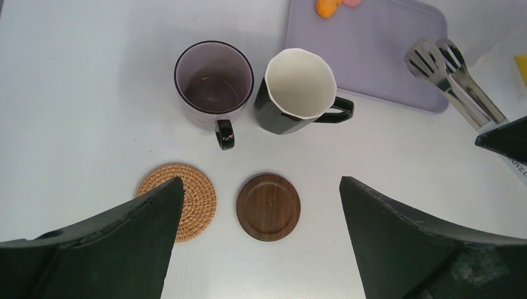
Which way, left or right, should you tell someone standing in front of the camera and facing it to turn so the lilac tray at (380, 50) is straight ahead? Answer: left
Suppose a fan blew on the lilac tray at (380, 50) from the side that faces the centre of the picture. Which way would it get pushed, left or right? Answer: right
